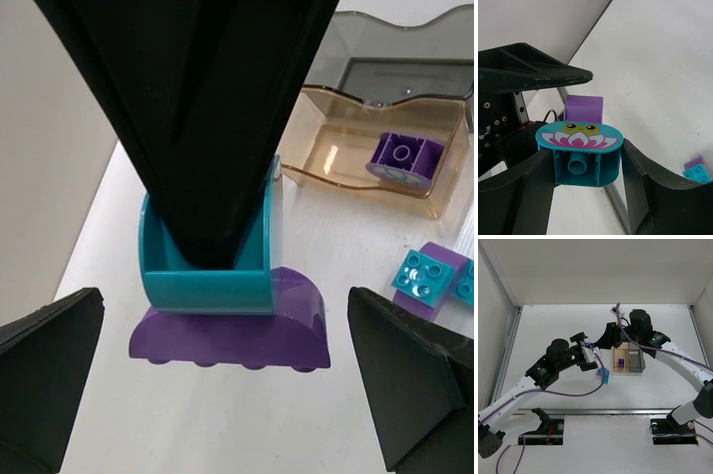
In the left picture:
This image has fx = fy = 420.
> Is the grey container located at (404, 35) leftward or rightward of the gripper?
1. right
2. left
1. right
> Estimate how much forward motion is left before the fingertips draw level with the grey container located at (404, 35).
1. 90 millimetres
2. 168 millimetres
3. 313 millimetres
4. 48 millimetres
3. 313 millimetres
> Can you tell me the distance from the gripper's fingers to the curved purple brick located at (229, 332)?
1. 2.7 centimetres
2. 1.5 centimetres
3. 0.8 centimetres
1. 2.7 centimetres
